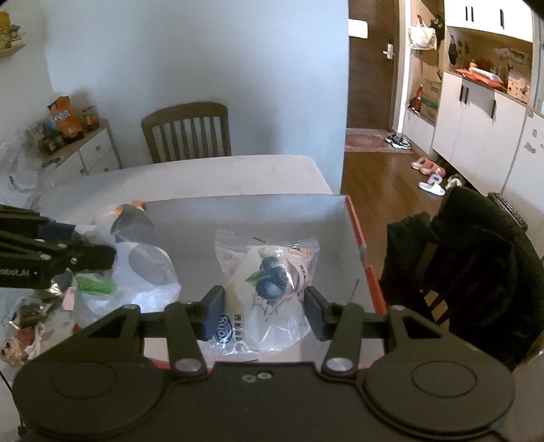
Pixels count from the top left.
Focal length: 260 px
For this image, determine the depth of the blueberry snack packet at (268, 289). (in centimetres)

Roughly 12.3 centimetres from the viewpoint.

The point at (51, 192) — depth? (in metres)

0.582 metres or so.

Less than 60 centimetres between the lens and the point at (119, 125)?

no

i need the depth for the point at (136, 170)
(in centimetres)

Around 62.6 centimetres.

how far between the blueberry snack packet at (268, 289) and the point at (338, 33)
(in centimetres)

Straight line: 125.1 centimetres.

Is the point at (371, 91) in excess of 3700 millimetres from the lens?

no

